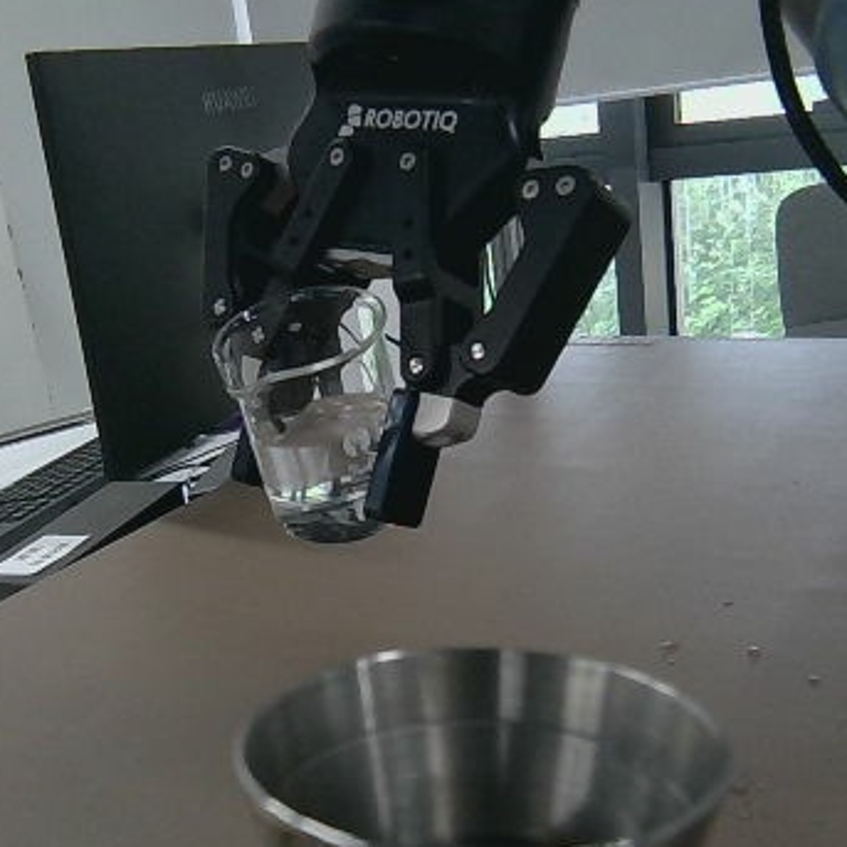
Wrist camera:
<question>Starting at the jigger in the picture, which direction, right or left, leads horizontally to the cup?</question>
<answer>left</answer>
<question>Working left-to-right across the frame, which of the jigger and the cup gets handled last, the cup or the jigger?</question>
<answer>the jigger</answer>
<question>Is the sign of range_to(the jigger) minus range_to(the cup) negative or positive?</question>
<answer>negative</answer>
